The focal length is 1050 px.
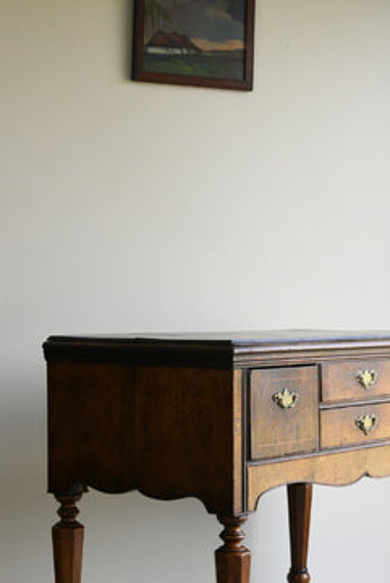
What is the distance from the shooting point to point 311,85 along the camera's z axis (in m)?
3.74

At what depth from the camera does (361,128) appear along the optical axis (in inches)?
150

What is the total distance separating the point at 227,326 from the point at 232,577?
129 cm

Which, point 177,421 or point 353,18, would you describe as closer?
point 177,421

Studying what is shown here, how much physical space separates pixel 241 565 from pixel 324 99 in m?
1.92

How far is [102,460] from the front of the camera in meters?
2.63

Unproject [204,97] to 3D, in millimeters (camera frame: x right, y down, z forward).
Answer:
(34, -655, 3591)

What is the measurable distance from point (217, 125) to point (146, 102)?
10.2 inches

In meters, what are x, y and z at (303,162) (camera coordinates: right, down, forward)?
(0.38, -0.45, 3.72)

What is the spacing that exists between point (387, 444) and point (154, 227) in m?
1.13

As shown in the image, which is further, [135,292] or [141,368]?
[135,292]

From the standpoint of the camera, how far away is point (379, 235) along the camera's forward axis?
381cm

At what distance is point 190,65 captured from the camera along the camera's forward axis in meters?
3.56

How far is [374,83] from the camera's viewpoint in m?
3.82

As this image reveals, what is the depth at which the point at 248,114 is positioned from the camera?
3648 mm

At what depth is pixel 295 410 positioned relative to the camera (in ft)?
8.31

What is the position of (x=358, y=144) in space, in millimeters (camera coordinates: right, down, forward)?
(590, -529, 3794)

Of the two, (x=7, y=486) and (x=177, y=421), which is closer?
(x=177, y=421)

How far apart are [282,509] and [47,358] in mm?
1242

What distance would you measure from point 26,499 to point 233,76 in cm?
156

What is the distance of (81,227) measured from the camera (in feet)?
11.2
